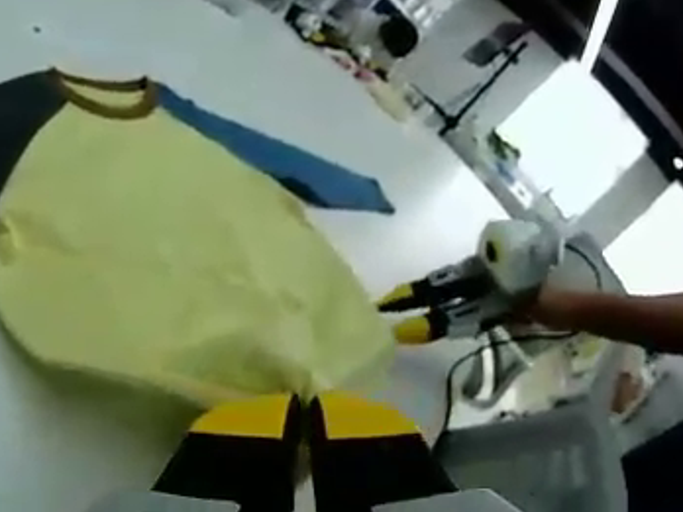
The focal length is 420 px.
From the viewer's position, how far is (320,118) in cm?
79.8

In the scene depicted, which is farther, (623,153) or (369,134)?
(623,153)

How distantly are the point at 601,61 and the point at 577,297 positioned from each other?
229.02 inches

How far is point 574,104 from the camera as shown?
16.030 ft

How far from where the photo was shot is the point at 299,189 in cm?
51.5

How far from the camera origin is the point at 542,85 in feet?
16.363

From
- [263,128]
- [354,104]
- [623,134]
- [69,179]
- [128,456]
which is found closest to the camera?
[128,456]

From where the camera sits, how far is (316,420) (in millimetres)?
95

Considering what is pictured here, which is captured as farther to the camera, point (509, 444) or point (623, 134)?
point (623, 134)

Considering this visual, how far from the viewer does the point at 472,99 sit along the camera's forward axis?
6.936 feet

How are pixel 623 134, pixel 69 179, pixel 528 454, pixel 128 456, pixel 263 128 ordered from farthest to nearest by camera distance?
1. pixel 623 134
2. pixel 263 128
3. pixel 528 454
4. pixel 69 179
5. pixel 128 456

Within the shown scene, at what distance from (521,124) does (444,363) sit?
18.314ft

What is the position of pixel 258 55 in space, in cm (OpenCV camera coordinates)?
(-17.5, -42.3, 80.1)

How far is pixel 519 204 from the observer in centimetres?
323.4

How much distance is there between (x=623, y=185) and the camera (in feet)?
15.825

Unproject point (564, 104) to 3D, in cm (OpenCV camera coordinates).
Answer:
(314.9, -198.9, 493.6)

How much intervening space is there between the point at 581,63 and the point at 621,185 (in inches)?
69.32

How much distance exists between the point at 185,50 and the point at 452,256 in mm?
615

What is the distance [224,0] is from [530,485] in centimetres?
112.8

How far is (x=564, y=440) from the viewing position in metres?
0.323

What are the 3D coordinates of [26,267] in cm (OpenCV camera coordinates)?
(-18.5, 1.3, 19.5)

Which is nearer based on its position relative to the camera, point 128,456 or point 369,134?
point 128,456

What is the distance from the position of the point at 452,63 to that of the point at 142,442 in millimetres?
5415
